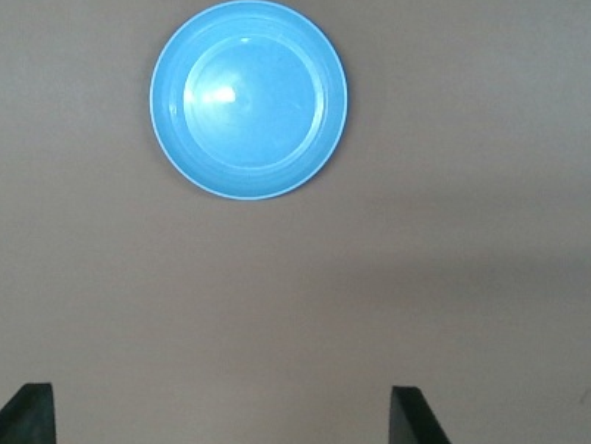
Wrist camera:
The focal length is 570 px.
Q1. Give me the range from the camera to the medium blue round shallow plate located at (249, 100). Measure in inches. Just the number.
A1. 23

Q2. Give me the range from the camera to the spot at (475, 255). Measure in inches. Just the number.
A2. 25

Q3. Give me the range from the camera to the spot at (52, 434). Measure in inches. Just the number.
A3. 6

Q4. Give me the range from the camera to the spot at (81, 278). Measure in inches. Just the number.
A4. 24

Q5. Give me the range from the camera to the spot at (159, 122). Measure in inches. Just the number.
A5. 22

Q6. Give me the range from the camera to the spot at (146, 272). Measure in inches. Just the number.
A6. 24

